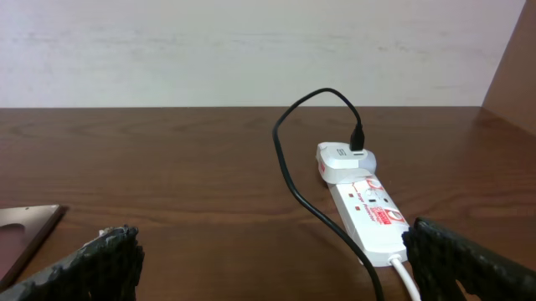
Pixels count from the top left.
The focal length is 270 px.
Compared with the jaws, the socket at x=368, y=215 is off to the right.
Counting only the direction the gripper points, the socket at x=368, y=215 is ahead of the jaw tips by 172 mm.
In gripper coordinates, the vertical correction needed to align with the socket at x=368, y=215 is 121 mm down.
